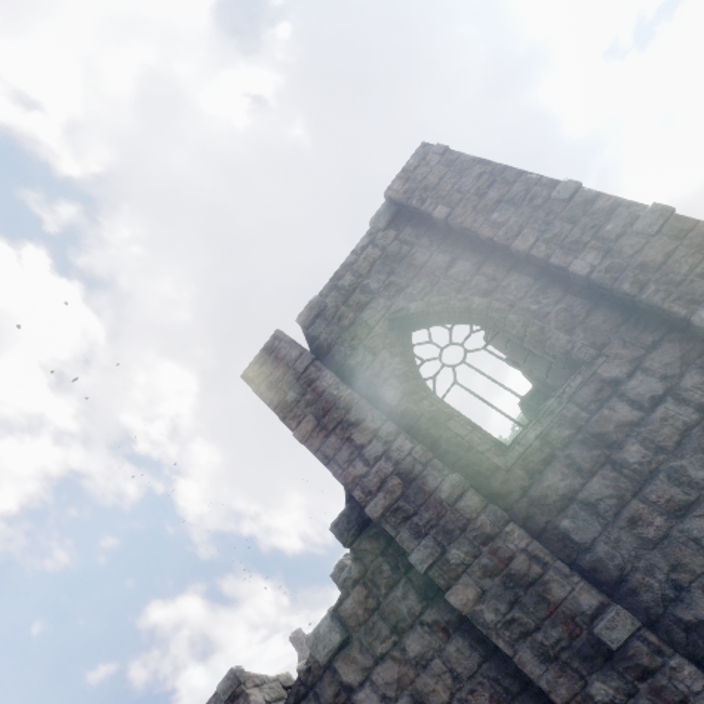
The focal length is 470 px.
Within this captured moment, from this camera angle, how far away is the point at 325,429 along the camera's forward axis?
8191 mm

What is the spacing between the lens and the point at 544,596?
19.1 feet

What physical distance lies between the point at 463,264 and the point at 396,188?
2235 mm

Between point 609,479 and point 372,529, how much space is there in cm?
335

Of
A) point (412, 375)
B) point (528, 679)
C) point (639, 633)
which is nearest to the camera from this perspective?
point (639, 633)

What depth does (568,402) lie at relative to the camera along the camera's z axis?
6940mm

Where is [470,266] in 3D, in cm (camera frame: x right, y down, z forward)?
(202, -147, 859)

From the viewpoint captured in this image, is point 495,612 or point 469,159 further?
point 469,159

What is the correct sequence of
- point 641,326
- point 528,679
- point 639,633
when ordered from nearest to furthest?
point 639,633
point 528,679
point 641,326

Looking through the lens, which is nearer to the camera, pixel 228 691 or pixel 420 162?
pixel 228 691

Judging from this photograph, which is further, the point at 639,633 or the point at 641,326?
the point at 641,326

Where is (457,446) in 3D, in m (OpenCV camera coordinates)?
(1.58, 1.47, 7.37)

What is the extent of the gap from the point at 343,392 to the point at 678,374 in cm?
470

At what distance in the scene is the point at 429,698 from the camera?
615cm

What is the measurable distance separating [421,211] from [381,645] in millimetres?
7356

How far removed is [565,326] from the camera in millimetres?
7432

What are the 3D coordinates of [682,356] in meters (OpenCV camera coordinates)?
(4.23, 0.08, 6.61)

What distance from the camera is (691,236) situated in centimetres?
689

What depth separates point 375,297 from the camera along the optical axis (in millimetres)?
9262

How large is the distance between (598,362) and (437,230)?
3.75 m

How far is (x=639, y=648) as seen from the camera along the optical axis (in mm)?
5270

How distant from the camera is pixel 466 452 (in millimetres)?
7274

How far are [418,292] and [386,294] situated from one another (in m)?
0.65
